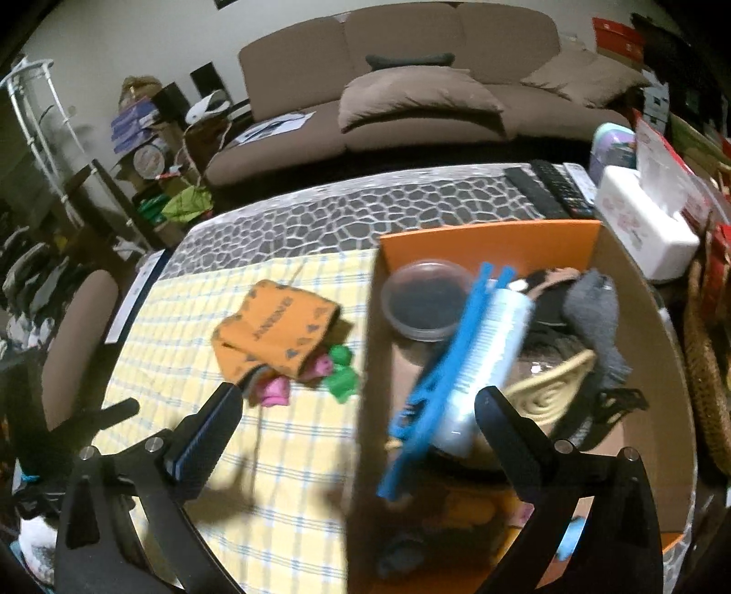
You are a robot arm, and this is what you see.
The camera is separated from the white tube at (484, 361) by 17.3 cm.
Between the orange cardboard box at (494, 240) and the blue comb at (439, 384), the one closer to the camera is the blue comb.
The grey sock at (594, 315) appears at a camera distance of 16.3 cm.
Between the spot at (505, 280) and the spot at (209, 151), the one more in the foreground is the spot at (505, 280).
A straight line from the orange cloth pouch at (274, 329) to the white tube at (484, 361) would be 19.4 cm long.
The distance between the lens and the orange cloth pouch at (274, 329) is 26.9 cm.
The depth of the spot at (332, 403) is 26.9 cm.
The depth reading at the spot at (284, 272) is 39.6 cm.
